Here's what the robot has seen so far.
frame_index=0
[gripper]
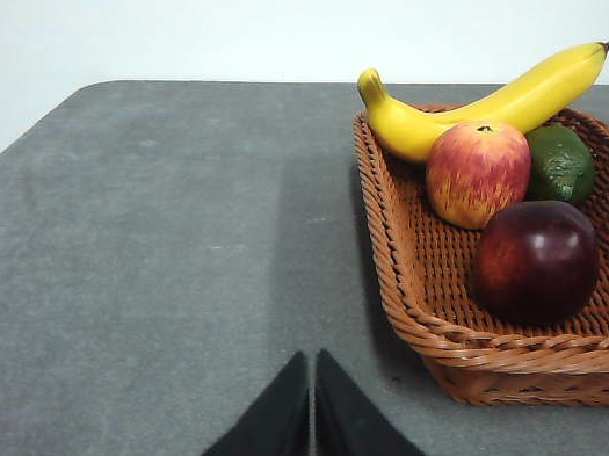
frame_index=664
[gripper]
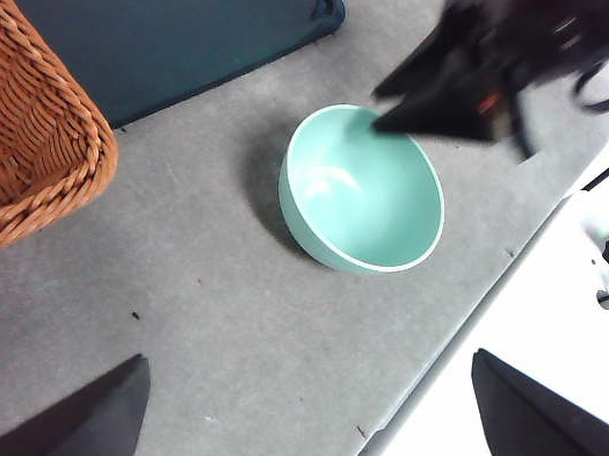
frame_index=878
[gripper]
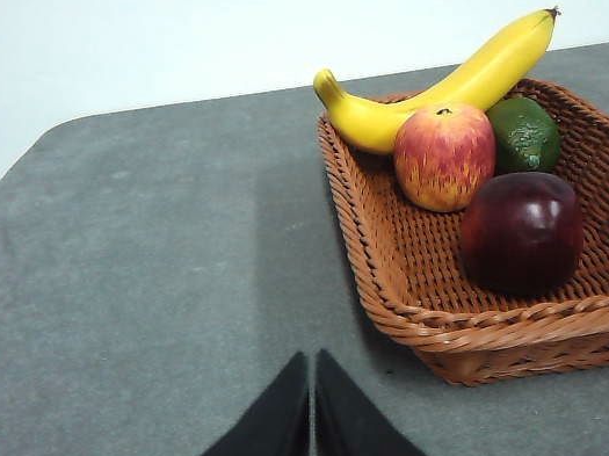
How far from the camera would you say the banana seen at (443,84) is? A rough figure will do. Looks like 0.41 metres.
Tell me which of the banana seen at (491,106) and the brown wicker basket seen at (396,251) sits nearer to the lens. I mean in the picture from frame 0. The brown wicker basket, I think.
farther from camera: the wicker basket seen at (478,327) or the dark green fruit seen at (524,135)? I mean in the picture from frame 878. The dark green fruit.
